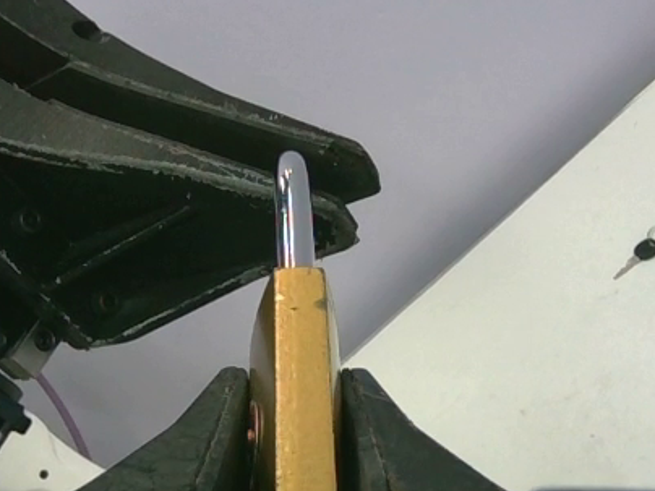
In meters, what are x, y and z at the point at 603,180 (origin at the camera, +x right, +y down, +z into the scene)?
(0.312, -0.073, 0.809)

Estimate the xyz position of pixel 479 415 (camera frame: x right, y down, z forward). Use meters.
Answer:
(0.149, 0.168, 0.690)

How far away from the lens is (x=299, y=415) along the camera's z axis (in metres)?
0.100

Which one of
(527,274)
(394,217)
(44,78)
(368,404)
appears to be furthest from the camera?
(394,217)

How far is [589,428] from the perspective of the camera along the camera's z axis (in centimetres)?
61.5

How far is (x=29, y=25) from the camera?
161mm

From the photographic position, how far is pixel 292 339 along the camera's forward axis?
0.107 meters

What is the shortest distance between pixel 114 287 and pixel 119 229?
0.058 feet

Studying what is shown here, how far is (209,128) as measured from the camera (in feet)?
0.542

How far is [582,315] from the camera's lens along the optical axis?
700 millimetres

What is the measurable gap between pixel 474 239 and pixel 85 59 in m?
0.773

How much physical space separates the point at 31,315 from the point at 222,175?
6.9 cm

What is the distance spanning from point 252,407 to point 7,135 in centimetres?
7.6

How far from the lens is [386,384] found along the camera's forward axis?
787 mm

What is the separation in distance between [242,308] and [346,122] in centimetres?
24.4

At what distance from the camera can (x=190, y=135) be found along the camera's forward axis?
0.166m

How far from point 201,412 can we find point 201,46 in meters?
0.628

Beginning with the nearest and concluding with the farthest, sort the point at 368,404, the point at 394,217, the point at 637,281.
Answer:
the point at 368,404 < the point at 637,281 < the point at 394,217

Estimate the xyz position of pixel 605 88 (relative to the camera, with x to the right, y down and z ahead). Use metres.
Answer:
(0.349, -0.197, 0.905)

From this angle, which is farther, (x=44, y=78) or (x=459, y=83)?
(x=459, y=83)

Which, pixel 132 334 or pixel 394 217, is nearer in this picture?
pixel 132 334

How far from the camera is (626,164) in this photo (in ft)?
2.641

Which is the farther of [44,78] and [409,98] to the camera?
[409,98]
